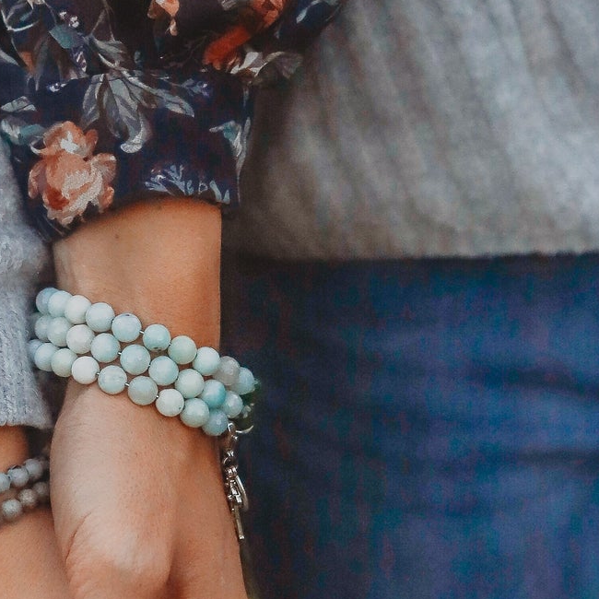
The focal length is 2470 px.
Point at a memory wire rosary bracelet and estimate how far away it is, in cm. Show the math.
Location: (148, 372)
Edges: (39, 302), (248, 431)
Span in the image = sqrt((248 - 39)^2 + (431 - 302)^2) = 246 px
Actual span ≈ 7.2 cm
Distance from the camera = focal length * actual span / span in the image = 2470 * 7.2 / 246 = 72.3 cm
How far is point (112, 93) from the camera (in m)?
0.722
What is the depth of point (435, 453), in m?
0.879
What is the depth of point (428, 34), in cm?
81.4
